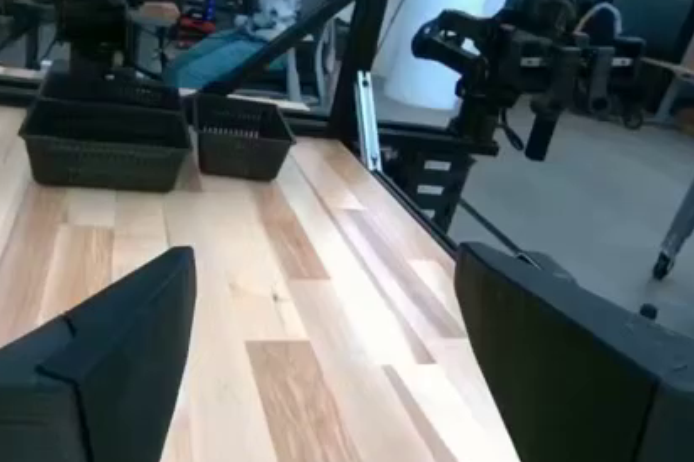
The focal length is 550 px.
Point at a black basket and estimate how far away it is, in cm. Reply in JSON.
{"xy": [241, 154], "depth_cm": 60.8}
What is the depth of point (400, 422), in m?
0.325
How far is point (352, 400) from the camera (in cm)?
33.5
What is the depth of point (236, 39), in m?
2.454
